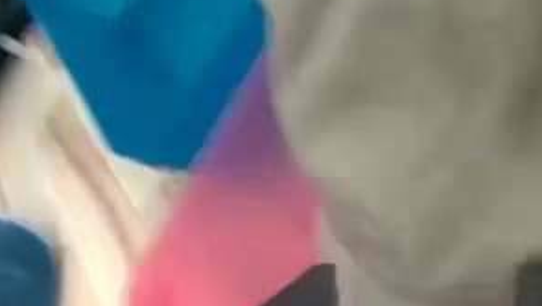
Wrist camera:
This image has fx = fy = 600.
Q1. Check whether pixel x=34, y=233 lies at a greater depth than pixel x=500, y=220. Return a boolean.
A1. true

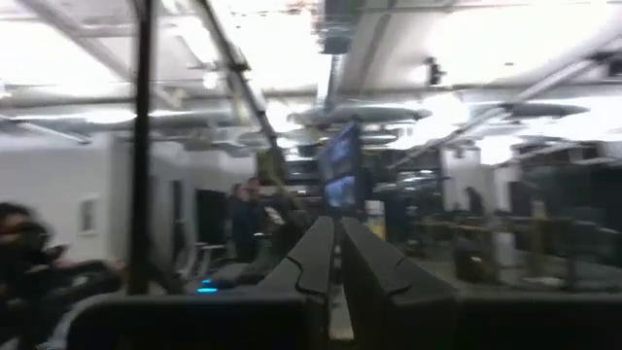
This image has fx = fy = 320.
Q2. Check whether pixel x=398, y=223 lies at a greater depth than pixel x=570, y=276. Return a boolean.
A2. true

